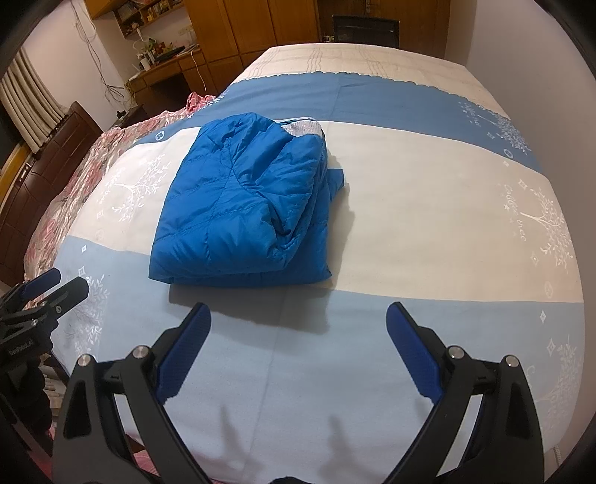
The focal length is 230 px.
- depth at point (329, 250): 29.6 cm
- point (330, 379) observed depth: 22.2 cm
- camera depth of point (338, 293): 26.8 cm
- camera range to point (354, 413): 20.0 cm
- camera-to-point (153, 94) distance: 192.9 cm
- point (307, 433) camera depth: 19.6 cm
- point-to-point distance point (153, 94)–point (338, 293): 311.4 cm
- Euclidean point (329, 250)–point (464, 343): 21.7 cm
